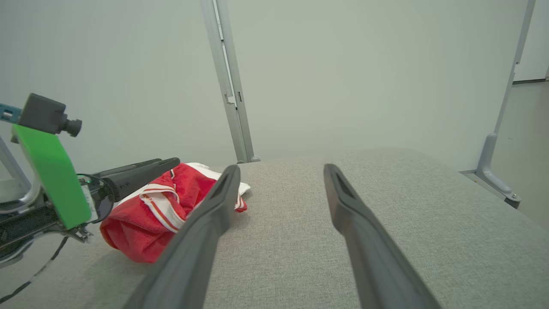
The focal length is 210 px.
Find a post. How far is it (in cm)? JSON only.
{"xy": [227, 86], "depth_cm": 75.5}
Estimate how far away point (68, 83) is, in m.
0.739
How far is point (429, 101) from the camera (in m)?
0.775
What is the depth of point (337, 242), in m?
0.275
